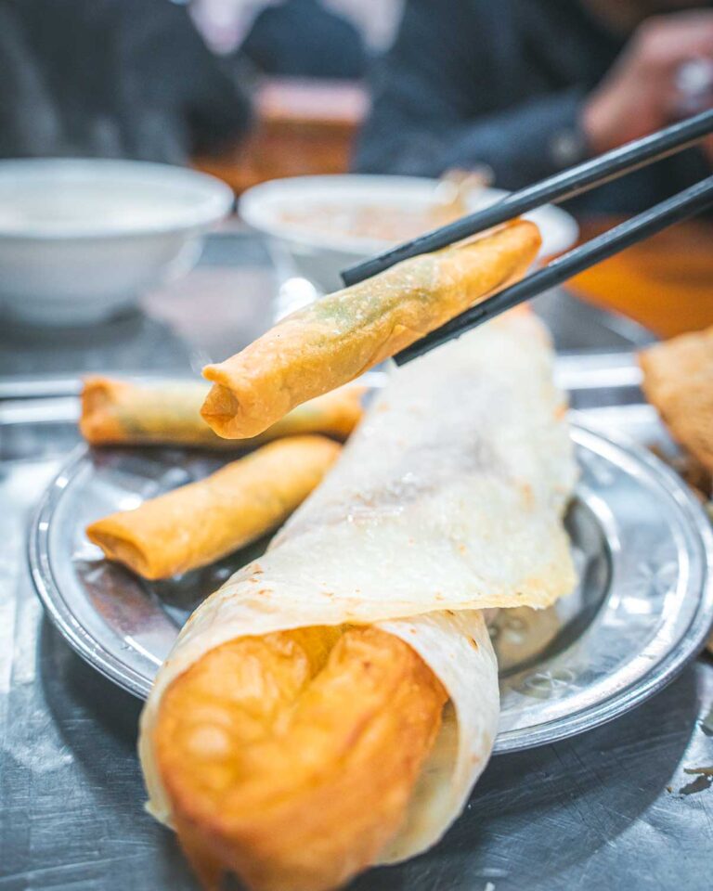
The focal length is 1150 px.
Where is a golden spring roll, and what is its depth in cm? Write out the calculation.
Pixel: (360, 329)
Edges: (201, 412), (538, 231)
Apparent span = √((538 - 201)² + (412 - 231)²) = 383 px
Real span ≈ 9.0 cm
Distance from the camera = focal length × real span / apparent span = 1150 × 9.0 / 383 = 27.0 cm
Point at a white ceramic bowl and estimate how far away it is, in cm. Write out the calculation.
Pixel: (364, 194)
Edges: (244, 219), (573, 219)
Apparent span = 573 - 244 = 329 px
Real span ≈ 14.8 cm
Distance from the camera = focal length × real span / apparent span = 1150 × 14.8 / 329 = 51.7 cm
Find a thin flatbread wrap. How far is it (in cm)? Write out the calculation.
Pixel: (418, 548)
Edges: (169, 822), (540, 329)
Apparent span = √((540 - 169)² + (822 - 329)²) = 617 px
Real span ≈ 16.1 cm
Distance from the camera = focal length × real span / apparent span = 1150 × 16.1 / 617 = 30.0 cm
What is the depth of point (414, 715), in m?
0.247
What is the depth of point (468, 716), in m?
0.250
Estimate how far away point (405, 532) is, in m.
0.295
